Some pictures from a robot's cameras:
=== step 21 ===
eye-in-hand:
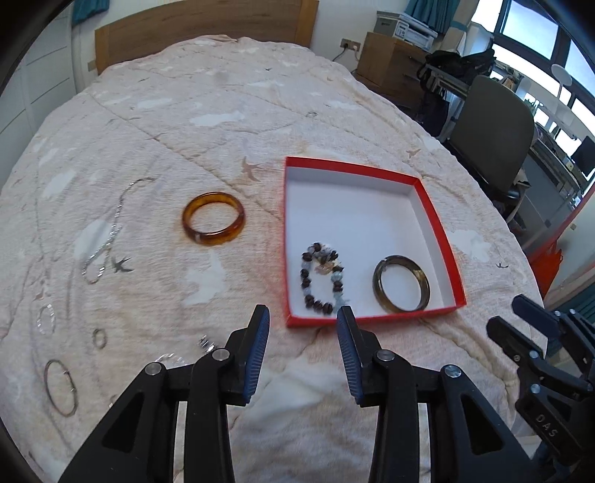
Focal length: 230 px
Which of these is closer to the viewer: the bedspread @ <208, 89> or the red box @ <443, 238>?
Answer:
The red box.
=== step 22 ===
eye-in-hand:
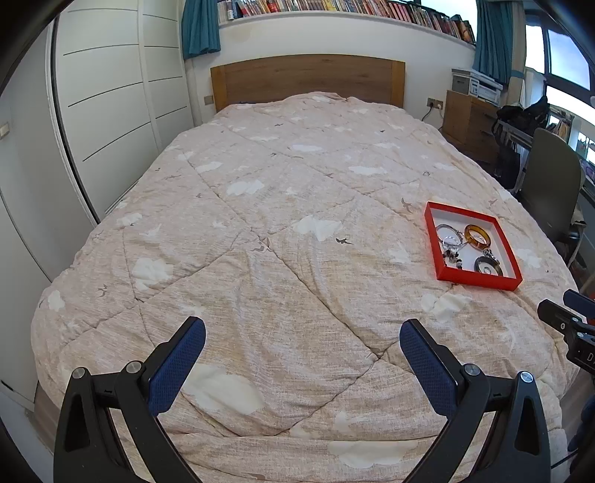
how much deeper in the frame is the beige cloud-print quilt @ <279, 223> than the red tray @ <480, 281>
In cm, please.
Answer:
14.4 centimetres more distance.
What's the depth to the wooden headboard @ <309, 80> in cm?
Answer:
About 142.0 centimetres.
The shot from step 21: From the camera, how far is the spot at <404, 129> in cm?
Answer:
Approximately 48.7 centimetres.
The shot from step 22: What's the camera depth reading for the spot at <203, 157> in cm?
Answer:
I'd estimate 80.9 centimetres.
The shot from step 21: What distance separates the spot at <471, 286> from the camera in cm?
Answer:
Roughly 25.3 centimetres.
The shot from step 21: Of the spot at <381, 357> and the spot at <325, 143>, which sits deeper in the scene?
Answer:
The spot at <325, 143> lies farther out.
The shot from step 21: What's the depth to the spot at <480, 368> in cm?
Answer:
I'd say 19.6 centimetres.
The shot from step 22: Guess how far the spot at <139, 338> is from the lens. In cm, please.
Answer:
28.7 centimetres, roughly.
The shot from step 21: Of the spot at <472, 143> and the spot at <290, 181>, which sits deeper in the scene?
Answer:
The spot at <472, 143> is the more distant one.
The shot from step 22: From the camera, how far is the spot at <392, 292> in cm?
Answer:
Around 34.4 centimetres.
